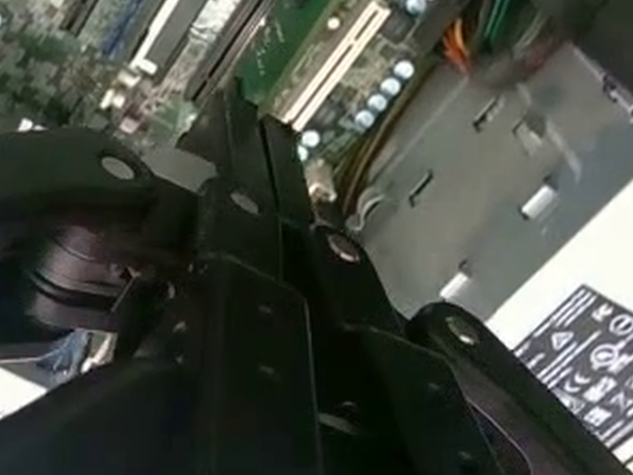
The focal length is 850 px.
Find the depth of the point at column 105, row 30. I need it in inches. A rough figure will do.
Maybe 14 inches.
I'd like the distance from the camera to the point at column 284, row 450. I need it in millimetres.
Somewhere near 78 millimetres.
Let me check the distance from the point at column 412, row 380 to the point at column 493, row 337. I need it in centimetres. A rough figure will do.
I'd say 3 centimetres.
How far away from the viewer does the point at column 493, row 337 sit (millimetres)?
Roughly 132 millimetres.
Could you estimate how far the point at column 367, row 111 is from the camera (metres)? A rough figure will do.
Approximately 0.37 metres.
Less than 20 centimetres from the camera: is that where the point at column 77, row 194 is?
yes
